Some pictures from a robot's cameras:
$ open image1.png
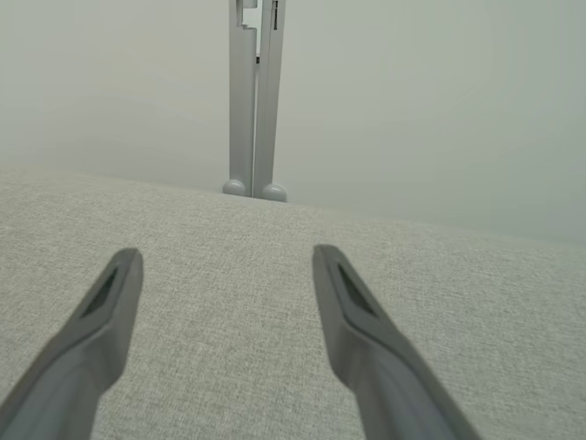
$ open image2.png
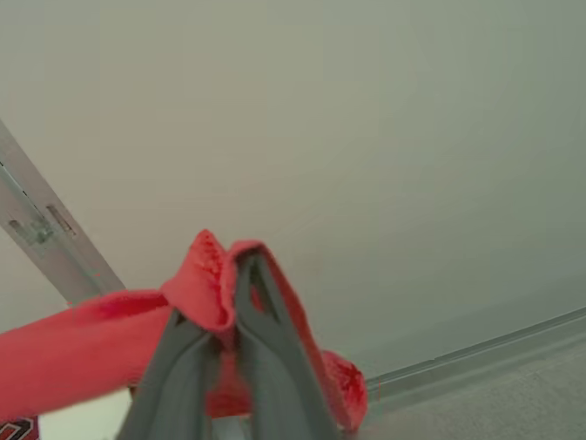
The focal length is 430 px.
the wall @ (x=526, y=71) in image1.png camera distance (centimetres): 56.9
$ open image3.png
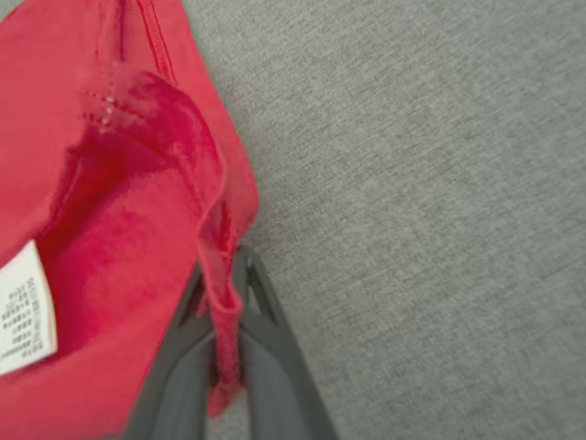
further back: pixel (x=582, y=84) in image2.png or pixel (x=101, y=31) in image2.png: pixel (x=582, y=84) in image2.png
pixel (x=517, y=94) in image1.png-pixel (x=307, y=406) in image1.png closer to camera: pixel (x=307, y=406) in image1.png
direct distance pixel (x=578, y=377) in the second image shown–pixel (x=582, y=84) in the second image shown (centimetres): 32.0
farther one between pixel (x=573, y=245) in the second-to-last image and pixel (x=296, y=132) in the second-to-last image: pixel (x=573, y=245) in the second-to-last image
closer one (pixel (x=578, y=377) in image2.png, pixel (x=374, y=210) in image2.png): pixel (x=578, y=377) in image2.png
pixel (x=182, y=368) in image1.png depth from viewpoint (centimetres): 19.7
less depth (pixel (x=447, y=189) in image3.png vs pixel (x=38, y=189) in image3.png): pixel (x=447, y=189) in image3.png
